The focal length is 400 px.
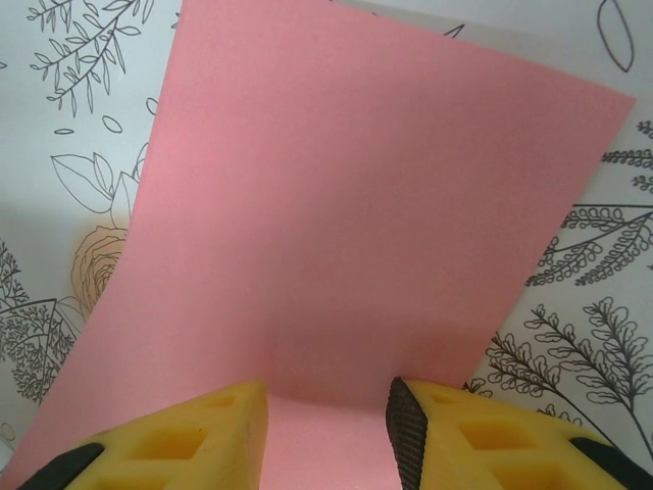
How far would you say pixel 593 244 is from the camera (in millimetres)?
73

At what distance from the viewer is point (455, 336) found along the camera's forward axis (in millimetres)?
85

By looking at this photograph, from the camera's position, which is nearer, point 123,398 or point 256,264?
point 256,264

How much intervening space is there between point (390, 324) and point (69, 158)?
0.103 metres

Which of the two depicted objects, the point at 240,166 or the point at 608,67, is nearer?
the point at 608,67

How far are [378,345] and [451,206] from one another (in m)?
0.035

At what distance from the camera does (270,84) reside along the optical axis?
90 millimetres

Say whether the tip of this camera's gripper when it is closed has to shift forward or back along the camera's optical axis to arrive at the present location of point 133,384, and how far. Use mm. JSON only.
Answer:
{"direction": "forward", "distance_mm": 27}

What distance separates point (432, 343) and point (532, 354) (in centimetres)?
2.0

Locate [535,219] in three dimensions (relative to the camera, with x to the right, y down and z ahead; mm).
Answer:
(39, -5, 76)

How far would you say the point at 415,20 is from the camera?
0.077 metres

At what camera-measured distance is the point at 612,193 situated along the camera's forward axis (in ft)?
0.232

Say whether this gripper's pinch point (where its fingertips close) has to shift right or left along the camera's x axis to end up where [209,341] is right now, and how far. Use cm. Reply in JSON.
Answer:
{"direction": "left", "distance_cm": 3.4}

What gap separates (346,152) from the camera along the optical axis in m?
0.086

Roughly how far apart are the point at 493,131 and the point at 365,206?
0.096ft

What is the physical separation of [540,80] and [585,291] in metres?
0.040

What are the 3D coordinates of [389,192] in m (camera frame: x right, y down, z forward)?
(0.013, -0.011, 0.085)

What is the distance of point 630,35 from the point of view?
0.066m

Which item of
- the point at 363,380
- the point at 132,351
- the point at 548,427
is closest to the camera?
the point at 548,427

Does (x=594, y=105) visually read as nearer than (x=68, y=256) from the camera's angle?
Yes

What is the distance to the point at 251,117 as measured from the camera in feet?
0.305

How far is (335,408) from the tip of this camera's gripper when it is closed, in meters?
0.007

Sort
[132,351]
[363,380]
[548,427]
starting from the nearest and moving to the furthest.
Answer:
[548,427]
[363,380]
[132,351]

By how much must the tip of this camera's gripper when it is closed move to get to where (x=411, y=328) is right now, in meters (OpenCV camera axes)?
(0.017, -0.017, -0.005)

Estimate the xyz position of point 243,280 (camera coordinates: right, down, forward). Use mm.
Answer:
(-22, 9, 101)

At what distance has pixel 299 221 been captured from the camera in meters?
0.093

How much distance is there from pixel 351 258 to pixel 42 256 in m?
0.105
